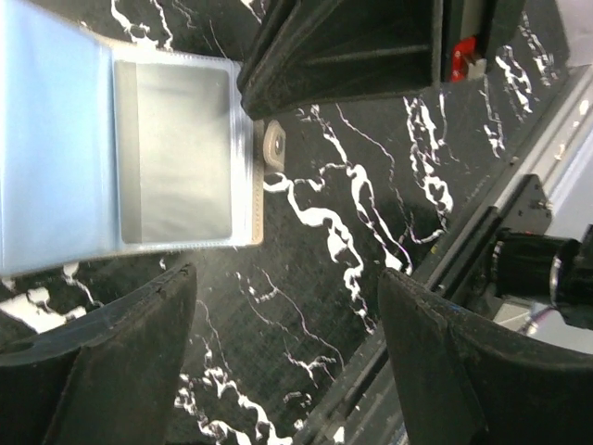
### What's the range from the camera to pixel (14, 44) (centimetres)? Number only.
13.5

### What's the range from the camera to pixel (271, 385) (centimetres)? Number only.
26.0

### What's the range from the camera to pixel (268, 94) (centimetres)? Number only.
16.3

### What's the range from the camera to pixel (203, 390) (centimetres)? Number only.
23.3

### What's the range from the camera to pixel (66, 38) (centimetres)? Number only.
15.6

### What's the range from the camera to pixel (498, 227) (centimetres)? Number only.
38.6

